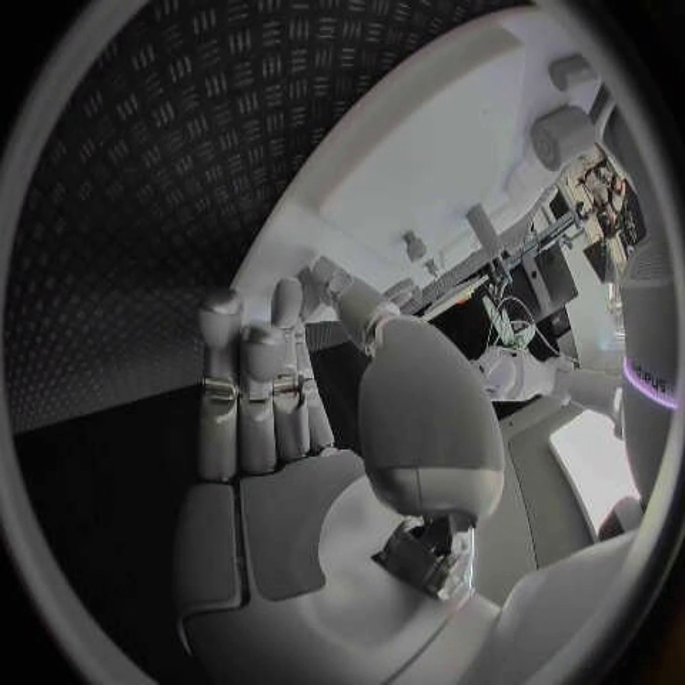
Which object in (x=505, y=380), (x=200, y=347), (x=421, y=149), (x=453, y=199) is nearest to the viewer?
(x=421, y=149)

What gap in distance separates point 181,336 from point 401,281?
0.264m

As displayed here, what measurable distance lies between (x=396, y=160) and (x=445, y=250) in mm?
201

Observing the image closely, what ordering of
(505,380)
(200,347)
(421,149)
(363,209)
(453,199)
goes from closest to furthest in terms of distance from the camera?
(421,149) → (363,209) → (453,199) → (200,347) → (505,380)

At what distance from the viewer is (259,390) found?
0.082 metres

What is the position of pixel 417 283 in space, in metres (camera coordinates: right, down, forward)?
(0.144, -0.085, 0.322)

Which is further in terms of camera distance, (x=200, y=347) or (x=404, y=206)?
(x=200, y=347)

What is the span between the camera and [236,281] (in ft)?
0.344

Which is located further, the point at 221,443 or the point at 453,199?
the point at 453,199

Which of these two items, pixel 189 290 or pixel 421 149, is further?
pixel 189 290

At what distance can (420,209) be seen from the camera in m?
0.098

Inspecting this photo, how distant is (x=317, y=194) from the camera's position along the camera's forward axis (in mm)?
68

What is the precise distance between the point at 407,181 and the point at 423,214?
0.038 metres

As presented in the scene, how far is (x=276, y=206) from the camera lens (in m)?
0.080

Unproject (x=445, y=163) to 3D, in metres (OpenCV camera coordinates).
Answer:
(0.054, -0.071, 0.070)

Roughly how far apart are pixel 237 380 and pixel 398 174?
0.105m

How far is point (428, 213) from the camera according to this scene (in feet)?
0.349

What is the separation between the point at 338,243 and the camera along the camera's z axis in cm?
12.0

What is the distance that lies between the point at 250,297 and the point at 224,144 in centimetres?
8.4

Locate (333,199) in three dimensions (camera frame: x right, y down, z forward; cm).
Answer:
(-0.2, -4.5, 6.8)

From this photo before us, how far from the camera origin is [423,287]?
0.403 metres

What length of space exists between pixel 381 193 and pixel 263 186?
5.2 centimetres

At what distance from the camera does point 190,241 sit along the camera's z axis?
6.9 cm
